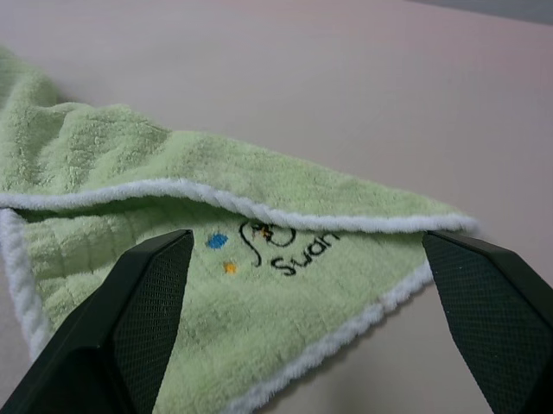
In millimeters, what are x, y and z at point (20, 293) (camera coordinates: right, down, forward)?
(-108, 37, 144)

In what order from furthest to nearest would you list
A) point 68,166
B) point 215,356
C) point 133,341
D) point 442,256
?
point 68,166
point 215,356
point 442,256
point 133,341

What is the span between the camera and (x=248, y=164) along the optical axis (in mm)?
212

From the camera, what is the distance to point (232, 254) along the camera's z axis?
17.8 centimetres

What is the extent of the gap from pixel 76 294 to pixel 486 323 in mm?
156

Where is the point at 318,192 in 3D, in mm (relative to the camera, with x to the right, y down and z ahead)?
(27, -8, 200)

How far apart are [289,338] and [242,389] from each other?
0.091 ft

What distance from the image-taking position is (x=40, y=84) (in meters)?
0.244

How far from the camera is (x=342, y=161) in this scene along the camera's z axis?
0.227 m

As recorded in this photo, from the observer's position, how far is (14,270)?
5.81 inches

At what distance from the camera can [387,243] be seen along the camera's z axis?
183 mm

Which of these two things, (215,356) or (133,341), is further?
(215,356)

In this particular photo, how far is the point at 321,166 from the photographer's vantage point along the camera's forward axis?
21.3cm

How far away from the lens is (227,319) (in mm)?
151

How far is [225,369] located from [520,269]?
0.111 metres

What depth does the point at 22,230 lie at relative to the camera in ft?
0.532

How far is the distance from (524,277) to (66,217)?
0.636 feet

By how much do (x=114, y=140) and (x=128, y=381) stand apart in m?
0.189

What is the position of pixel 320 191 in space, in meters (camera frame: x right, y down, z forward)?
(0.029, -0.009, 0.201)

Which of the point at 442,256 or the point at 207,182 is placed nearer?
the point at 442,256

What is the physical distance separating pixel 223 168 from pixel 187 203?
0.030 meters

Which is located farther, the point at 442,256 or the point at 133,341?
the point at 442,256

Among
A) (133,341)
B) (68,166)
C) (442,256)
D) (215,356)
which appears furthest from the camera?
(68,166)
